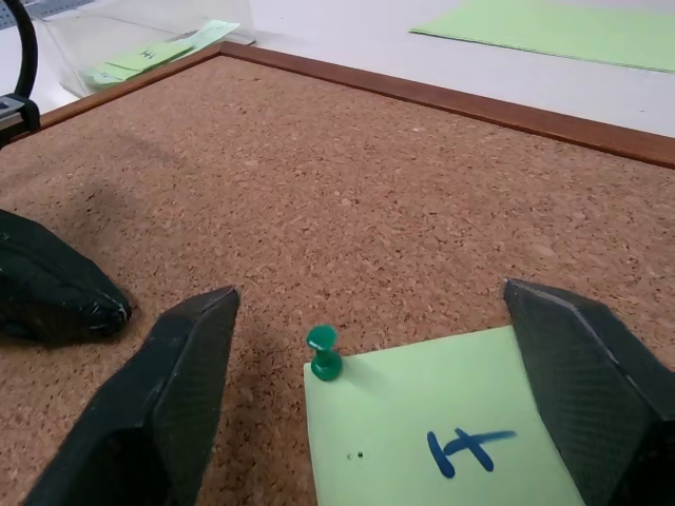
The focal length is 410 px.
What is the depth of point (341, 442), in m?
0.090
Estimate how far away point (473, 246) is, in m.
0.128
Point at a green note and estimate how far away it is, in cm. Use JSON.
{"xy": [443, 432], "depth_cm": 8.9}
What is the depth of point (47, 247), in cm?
11.4
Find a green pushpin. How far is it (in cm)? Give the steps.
Location: (323, 353)
Opposite edges: (320, 324), (329, 381)
Size in the image = √((329 − 320)² + (381 − 324)²) = 58 px
Actual size ≈ 1.5 cm
Depth = focal length × actual size / size in the image = 410 × 1.5 / 58 = 10.6 cm
